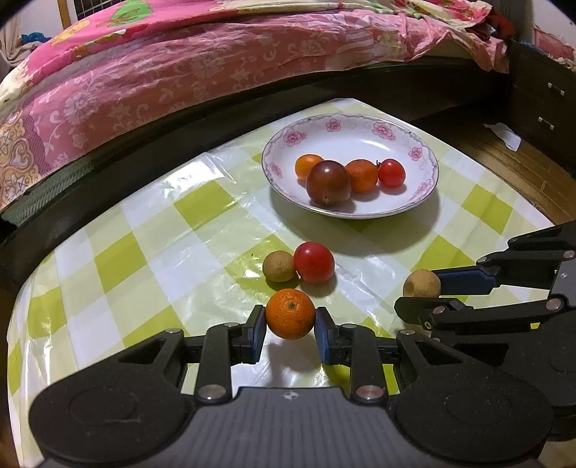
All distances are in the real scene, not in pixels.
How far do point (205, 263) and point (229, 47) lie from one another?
27.2 cm

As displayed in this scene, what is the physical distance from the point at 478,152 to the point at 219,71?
958mm

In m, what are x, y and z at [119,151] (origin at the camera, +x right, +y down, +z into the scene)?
(-0.209, -0.121, 0.266)

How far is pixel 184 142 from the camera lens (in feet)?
0.990

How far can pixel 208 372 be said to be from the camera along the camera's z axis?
0.223 ft

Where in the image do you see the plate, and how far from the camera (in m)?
(425, 179), 0.237 m

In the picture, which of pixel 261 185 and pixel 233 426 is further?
pixel 261 185

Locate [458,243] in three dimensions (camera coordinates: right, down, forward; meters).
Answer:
(0.162, -0.006, 0.218)

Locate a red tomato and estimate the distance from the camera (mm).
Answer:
[314, 261], 192 mm

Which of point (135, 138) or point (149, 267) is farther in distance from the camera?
point (135, 138)

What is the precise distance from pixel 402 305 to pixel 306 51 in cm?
37.0

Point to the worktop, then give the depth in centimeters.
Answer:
[107, 259], 23.7 centimeters

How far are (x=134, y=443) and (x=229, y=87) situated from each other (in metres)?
0.369

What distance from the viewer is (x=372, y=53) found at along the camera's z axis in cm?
37.4

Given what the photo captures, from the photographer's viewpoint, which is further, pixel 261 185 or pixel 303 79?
pixel 303 79

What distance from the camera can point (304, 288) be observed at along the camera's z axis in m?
0.209

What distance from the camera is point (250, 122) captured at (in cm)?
33.9

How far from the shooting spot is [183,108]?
281 millimetres

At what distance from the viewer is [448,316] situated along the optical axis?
106mm

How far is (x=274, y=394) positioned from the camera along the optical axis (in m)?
0.058

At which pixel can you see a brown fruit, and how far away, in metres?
(278, 266), 0.200 metres

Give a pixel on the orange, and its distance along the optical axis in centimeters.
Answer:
(289, 314), 14.3 centimeters
